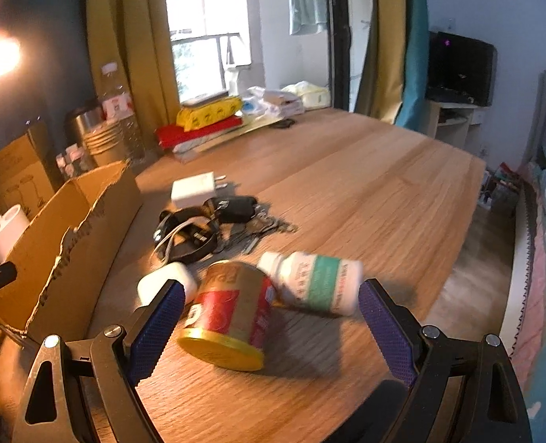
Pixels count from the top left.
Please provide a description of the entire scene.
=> A wooden table holds an upright orange-red can, a white and green can lying on its side, a dark strap-like item and several other small objects, with black gripper fingers visible in the foreground. An open cardboard box stands on the left, and a clear bottle and a stack of red and yellow items are placed towards the back near a window. Yellow and blue curtains hang in the background, and a dark screen stands on a piece of white furniture at the upper right.
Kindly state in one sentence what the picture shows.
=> The picture shows a robotic gripper's black fingers in front of a wooden table bearing cans, an open cardboard box and assorted household items in an indoor room.
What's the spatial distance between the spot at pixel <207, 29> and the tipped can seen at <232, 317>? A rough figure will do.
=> 2.52 metres
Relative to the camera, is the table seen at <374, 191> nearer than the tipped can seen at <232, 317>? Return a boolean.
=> False
